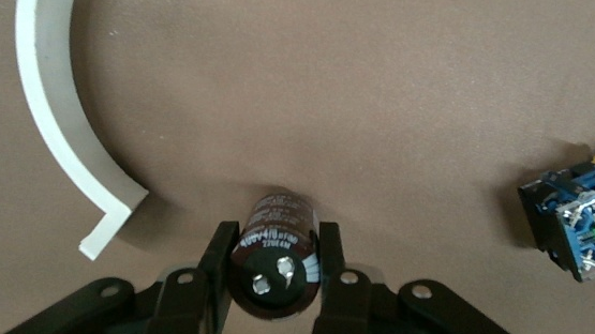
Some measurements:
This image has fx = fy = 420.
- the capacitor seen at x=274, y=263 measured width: 0.027 m
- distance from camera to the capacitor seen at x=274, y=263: 0.130 m
